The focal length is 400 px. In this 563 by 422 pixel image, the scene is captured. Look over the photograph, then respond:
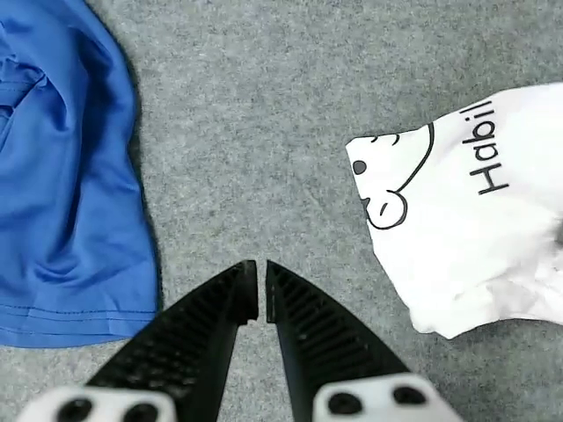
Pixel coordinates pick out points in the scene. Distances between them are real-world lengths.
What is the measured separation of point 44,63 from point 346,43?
0.687ft

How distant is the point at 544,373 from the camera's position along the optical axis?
26.7 cm

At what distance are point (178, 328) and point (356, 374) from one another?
0.142 feet

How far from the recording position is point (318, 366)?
8.7 centimetres

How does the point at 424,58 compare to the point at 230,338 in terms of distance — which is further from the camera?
the point at 424,58

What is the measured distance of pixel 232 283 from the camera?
4.71 inches

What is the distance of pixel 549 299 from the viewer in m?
0.248

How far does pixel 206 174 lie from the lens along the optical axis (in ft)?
0.995

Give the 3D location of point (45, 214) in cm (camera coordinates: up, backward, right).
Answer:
(-0.6, -29.0, -16.2)

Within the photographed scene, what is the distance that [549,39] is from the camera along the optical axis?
0.269 meters

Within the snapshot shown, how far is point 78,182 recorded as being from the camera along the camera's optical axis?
0.950 ft

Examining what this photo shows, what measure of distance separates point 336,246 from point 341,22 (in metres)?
0.159

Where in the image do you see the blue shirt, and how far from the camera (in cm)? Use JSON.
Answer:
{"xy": [62, 176], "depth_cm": 28.1}

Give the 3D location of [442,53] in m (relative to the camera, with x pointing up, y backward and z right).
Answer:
(0.105, -0.277, 0.118)

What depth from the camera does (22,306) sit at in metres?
0.304

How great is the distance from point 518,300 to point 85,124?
31.2 cm

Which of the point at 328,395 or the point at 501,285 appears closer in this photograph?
the point at 328,395

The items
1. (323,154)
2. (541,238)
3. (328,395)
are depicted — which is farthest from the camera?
(323,154)
